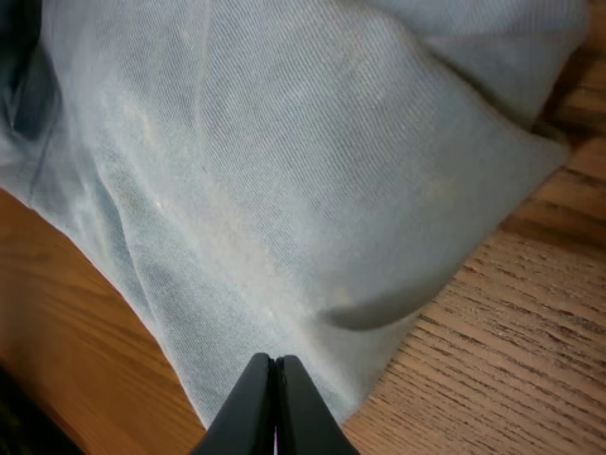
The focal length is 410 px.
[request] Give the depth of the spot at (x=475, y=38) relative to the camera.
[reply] Approx. 9.2 centimetres.
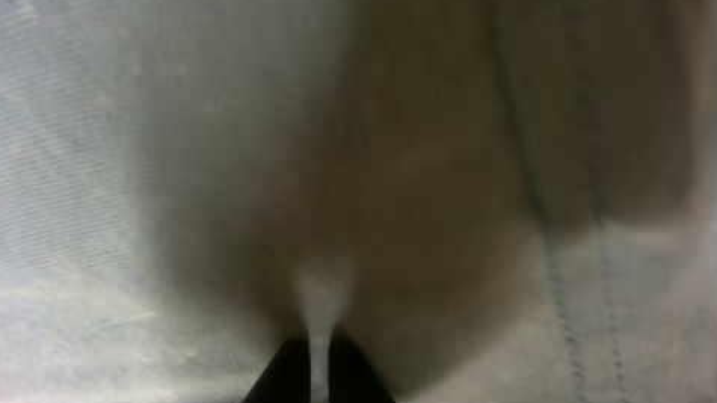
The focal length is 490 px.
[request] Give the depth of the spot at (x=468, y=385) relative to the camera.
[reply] Approx. 10.0 centimetres.
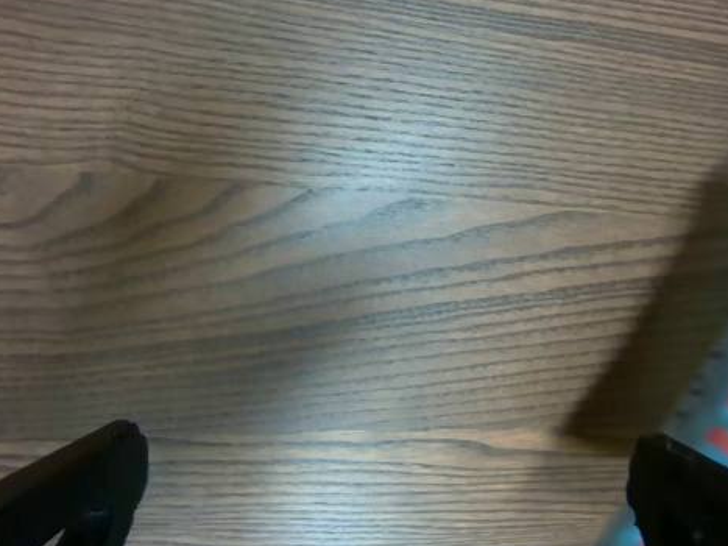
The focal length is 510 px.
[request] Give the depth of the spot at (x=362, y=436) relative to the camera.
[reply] Approx. 25.8 centimetres.
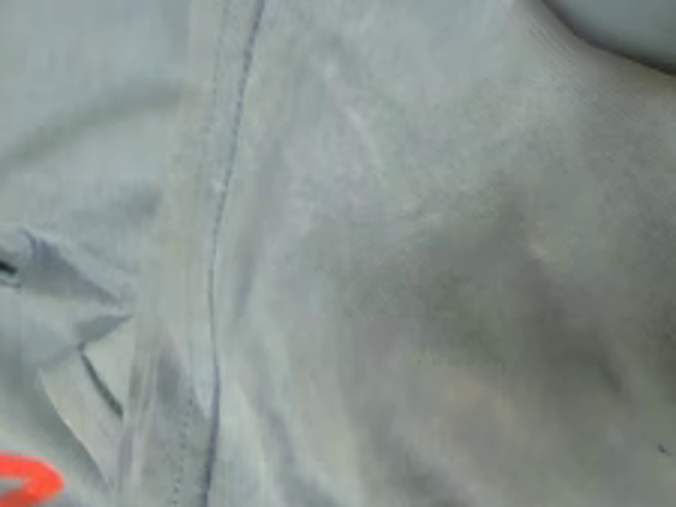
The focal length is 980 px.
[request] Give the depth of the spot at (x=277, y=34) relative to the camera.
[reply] Approx. 19.8 centimetres.
